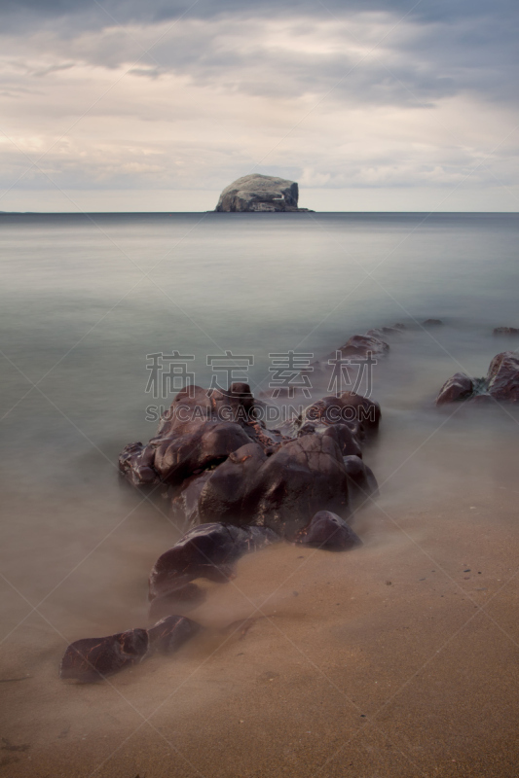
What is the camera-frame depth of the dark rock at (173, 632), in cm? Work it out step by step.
Edge pixels: (148, 653), (190, 618)
Physical size across the view ≈ 34.7 cm
Size in pixels = √((190 - 148)² + (653 - 618)²) = 55 px
Focal length ≈ 550 px
Depth = focal length × physical size / size in pixels = 550 × 34.7 / 55 = 347.0 cm
